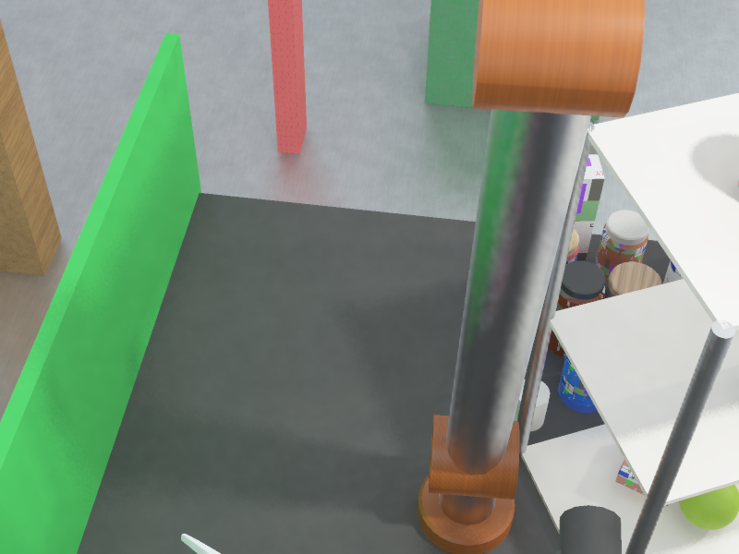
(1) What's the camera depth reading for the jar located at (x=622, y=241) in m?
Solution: Roughly 1.61 m.
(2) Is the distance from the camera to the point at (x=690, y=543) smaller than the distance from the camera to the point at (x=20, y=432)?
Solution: no
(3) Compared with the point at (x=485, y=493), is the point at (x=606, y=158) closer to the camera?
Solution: yes
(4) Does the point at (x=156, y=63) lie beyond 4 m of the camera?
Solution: no
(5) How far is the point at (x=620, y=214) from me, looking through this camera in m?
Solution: Roughly 1.64 m from the viewpoint.
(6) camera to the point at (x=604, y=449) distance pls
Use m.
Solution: Approximately 1.49 m.
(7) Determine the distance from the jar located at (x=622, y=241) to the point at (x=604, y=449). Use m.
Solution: That's roughly 0.31 m.
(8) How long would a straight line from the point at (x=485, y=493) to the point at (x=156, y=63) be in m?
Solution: Approximately 0.74 m.
